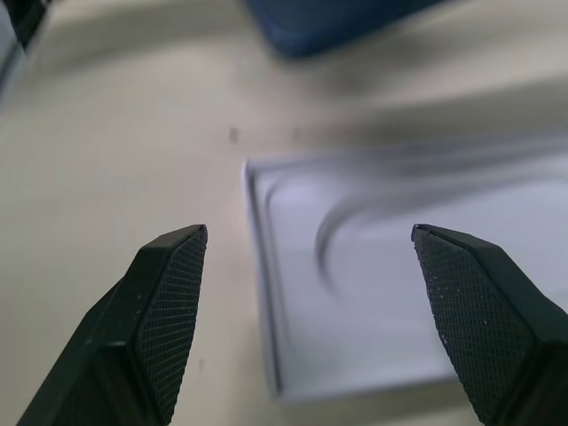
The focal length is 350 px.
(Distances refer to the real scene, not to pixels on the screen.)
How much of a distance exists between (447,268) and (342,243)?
0.064 meters

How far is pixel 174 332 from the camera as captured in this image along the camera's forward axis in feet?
0.237

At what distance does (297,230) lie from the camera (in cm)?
15.2

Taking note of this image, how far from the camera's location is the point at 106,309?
6.2 cm

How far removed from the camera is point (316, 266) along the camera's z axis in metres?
0.141

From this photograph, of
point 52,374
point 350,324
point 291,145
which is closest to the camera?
point 52,374

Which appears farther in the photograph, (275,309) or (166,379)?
(275,309)

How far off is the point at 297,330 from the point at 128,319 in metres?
0.074

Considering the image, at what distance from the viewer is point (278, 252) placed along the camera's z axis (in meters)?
0.145

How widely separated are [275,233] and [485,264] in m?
0.091

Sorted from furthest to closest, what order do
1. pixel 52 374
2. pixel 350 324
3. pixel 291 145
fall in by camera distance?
pixel 291 145 → pixel 350 324 → pixel 52 374

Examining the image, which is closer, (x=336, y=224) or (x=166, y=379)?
(x=166, y=379)

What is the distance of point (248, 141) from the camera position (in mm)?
185

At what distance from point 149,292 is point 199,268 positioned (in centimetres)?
3.0

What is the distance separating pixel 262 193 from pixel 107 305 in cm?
10.7

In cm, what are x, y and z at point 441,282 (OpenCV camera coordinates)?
(4.1, 1.8, 8.8)

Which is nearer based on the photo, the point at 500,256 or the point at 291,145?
the point at 500,256

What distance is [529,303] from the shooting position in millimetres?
62

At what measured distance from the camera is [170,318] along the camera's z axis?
7.1cm

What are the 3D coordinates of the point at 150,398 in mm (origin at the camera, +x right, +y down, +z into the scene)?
(-23, 33, 62)

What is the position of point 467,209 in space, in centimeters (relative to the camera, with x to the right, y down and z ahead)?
(8.4, -0.1, 15.5)

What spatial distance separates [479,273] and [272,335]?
0.238 feet

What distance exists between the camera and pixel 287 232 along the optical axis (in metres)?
0.151
